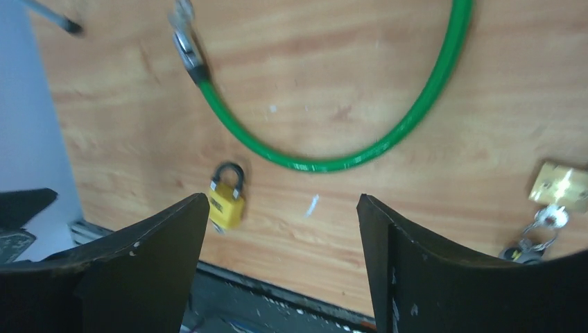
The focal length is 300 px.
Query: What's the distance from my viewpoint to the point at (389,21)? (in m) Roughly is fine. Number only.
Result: 0.22
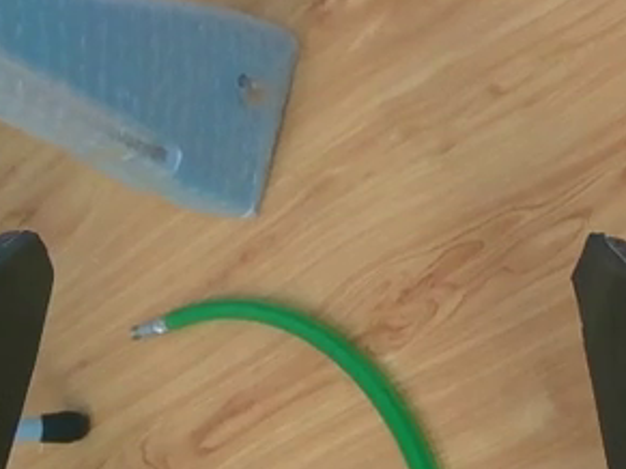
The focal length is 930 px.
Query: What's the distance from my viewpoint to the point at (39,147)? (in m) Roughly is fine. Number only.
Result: 0.67
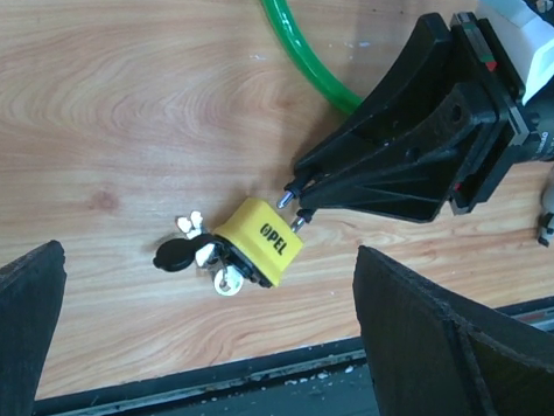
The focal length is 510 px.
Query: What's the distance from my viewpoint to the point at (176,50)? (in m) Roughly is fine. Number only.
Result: 0.28
